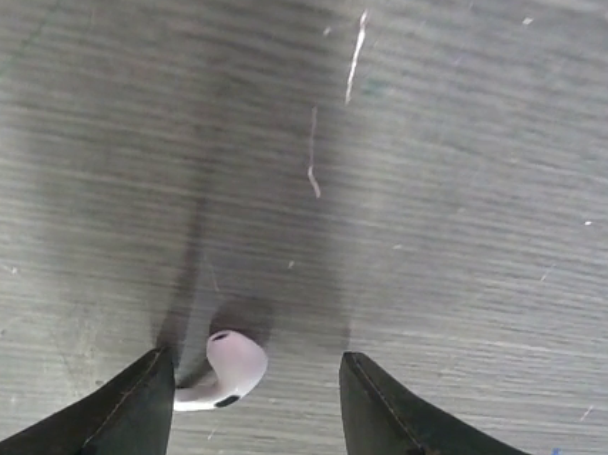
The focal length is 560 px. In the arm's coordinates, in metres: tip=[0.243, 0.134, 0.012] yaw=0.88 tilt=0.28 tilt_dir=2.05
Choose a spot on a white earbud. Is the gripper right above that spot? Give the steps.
White earbud: at (238, 363)
Spot straight below the gripper: (256, 361)
Offset right in the picture ≈ -0.005 m
Offset up in the picture ≈ 0.002 m
Picture right, in the arm's axes = (cos(yaw), sin(yaw)) = (cos(0.88), sin(0.88)) = (0.637, 0.771)
Picture up, in the arm's axes = (-sin(yaw), cos(yaw)) = (-0.771, 0.637)
Move = offset right · picture right + offset up · picture up = -0.005 · (0.637, 0.771) + 0.002 · (-0.771, 0.637) = (-0.005, -0.003) m
Goal = tip + move = (0.243, 0.134) + (-0.005, -0.003) = (0.238, 0.131) m
Distance to move = √((-0.005)² + (-0.003)²) = 0.006 m
Lined up (within 0.02 m)? 0.006 < 0.02, so yes
